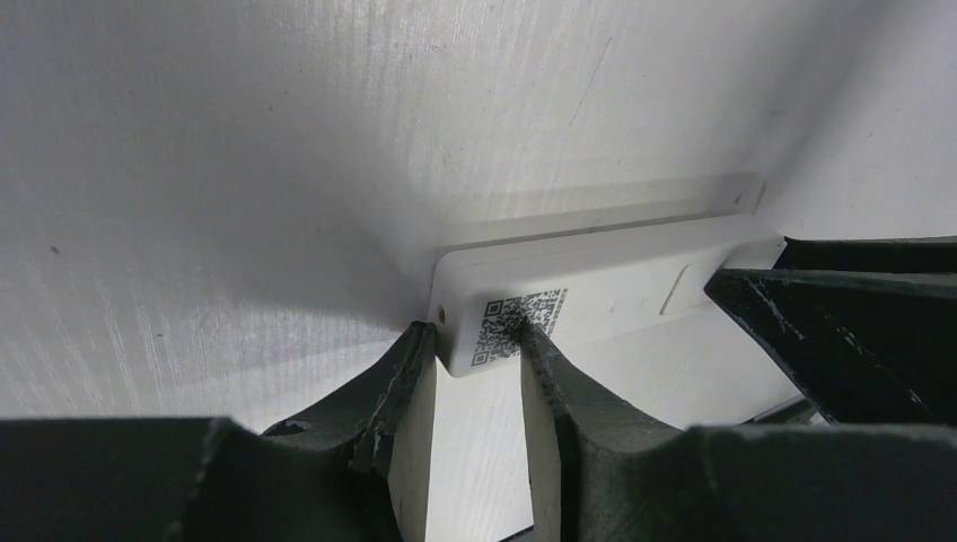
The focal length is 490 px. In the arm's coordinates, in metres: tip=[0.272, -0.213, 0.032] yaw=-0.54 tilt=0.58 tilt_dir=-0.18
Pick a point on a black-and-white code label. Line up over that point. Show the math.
Black-and-white code label: at (536, 307)
Going straight down, the gripper lands at: (480, 336)
Error right in the picture ~ 0.018 m
Error up in the picture ~ 0.007 m
Picture right, in the arm's axes = (cos(yaw), sin(yaw)) = (cos(-0.54), sin(-0.54)) = (0.858, -0.514)
Picture up, in the arm's axes = (-sin(yaw), cos(yaw)) = (0.514, 0.858)
Move = error right * picture right + error up * picture up = 0.018 * (0.858, -0.514) + 0.007 * (0.514, 0.858) = (0.019, -0.003) m
New position = tip + move = (0.272, -0.213) + (0.019, -0.003) = (0.291, -0.216) m
Distance to move = sqrt(0.019**2 + (-0.003)**2) = 0.019 m
Already lined up (within 0.02 m)? 0.019 < 0.02, so yes
